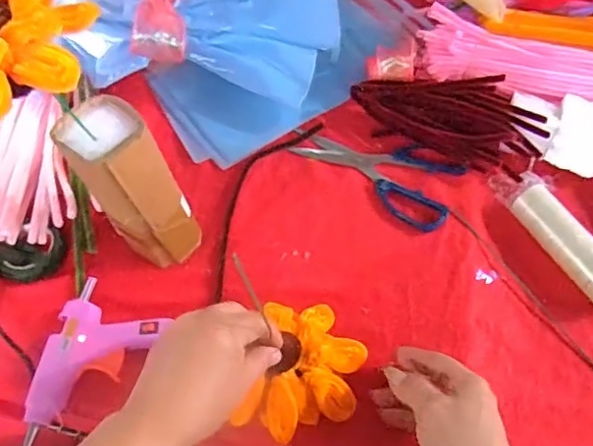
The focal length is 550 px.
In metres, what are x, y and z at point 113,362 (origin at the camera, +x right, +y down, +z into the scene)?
(-0.148, 0.113, 0.448)

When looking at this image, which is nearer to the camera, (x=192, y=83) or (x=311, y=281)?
(x=311, y=281)

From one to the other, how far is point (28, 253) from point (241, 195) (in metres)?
0.197

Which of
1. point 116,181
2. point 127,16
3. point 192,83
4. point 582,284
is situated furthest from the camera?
point 192,83

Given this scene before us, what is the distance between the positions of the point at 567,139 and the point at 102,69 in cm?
44.5

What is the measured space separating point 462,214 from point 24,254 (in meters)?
0.404

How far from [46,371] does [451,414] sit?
31.4cm

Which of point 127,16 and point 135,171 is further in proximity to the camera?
point 127,16

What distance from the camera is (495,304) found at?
1.529ft

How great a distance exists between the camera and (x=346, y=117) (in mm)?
575

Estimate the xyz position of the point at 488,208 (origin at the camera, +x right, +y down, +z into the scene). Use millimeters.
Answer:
(182, -13, 511)

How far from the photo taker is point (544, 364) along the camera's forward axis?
1.438 ft

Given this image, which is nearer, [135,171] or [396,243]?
[135,171]

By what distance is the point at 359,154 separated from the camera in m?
0.548

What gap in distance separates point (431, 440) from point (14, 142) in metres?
0.441

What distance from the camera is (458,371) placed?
0.367 m

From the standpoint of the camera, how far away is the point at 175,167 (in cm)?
56.6

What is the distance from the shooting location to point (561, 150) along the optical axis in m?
0.524

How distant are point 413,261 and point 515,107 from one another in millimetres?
184

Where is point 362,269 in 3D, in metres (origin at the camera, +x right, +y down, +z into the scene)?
(0.060, 0.042, 0.493)

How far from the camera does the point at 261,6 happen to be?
0.553 meters

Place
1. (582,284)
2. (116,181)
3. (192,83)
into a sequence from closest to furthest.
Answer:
(116,181) → (582,284) → (192,83)

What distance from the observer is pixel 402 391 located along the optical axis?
367 mm
